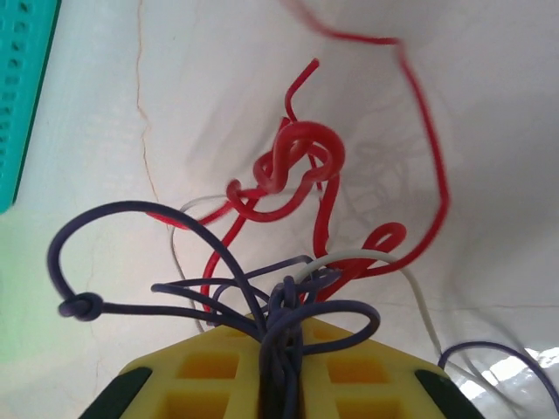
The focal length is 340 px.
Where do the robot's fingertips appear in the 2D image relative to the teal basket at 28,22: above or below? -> below
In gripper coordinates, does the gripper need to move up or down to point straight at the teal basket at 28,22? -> up
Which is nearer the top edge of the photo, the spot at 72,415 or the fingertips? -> the fingertips
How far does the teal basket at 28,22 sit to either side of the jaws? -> left 136mm
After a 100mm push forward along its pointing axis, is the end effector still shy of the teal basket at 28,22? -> yes
